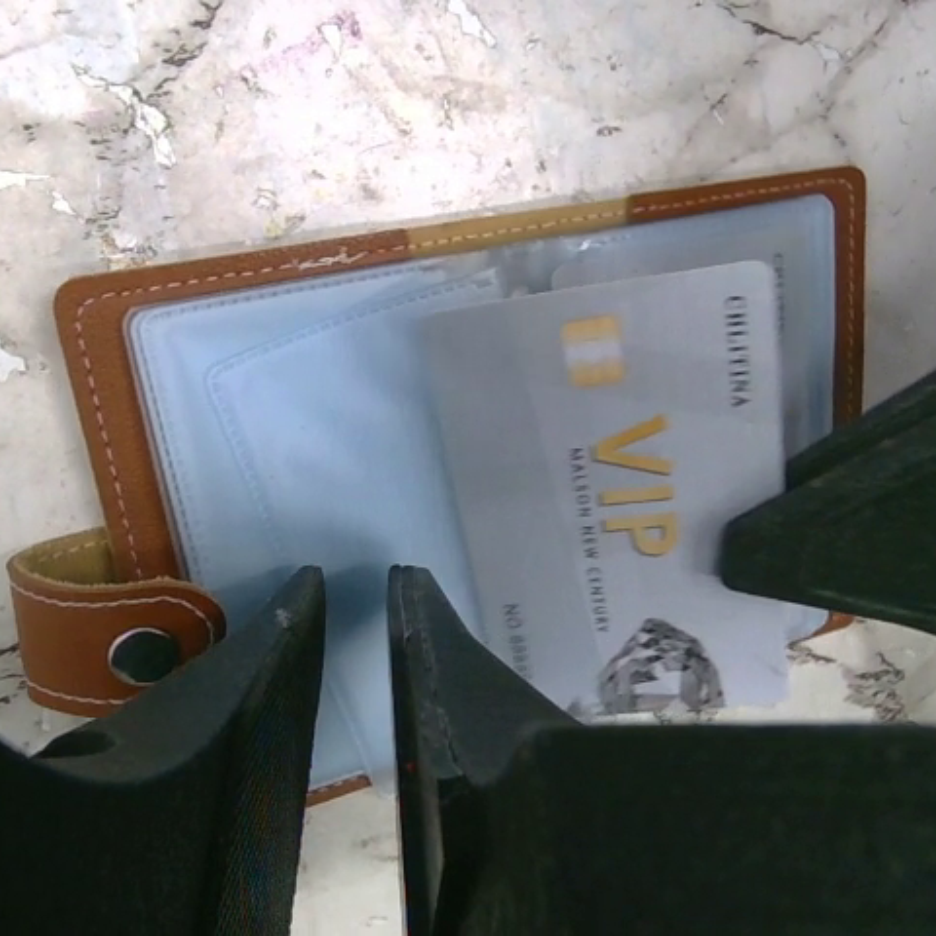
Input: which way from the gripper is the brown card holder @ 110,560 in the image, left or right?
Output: Left.
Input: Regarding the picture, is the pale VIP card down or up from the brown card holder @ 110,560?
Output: Up.
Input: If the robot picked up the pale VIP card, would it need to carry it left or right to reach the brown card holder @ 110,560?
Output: Left.
